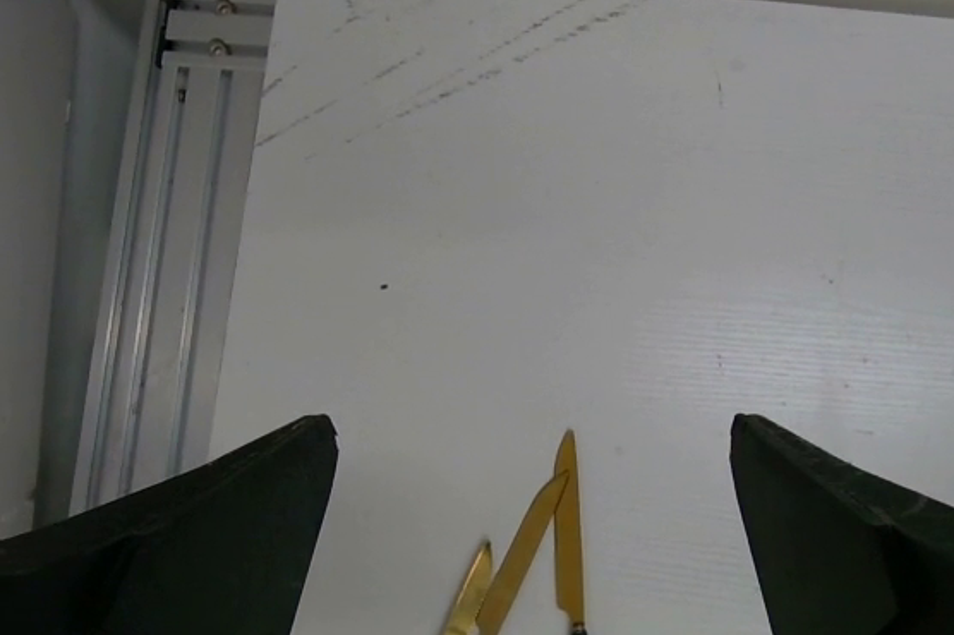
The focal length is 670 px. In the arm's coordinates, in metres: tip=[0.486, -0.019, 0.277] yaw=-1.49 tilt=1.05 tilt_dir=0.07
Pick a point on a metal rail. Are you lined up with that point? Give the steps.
Metal rail: pixel (153, 261)
Going straight down, the gripper lands at: (543, 449)
Offset right in the picture ~ -0.255 m
Offset up in the picture ~ 0.124 m
Picture right, in the arm's axes = (cos(yaw), sin(yaw)) = (cos(-1.49), sin(-1.49)) = (0.081, -0.997)
Picture up, in the arm's axes = (-sin(yaw), cos(yaw)) = (0.997, 0.081)
Move = offset right * picture right + offset up * picture up = -0.255 * (0.081, -0.997) + 0.124 * (0.997, 0.081) = (0.103, 0.264) m
Goal = tip + move = (0.486, -0.019) + (0.103, 0.264) = (0.589, 0.245) m
Distance to move = sqrt(0.103**2 + 0.264**2) = 0.283 m
Lined up (within 0.02 m)? 0.283 >= 0.02, so no
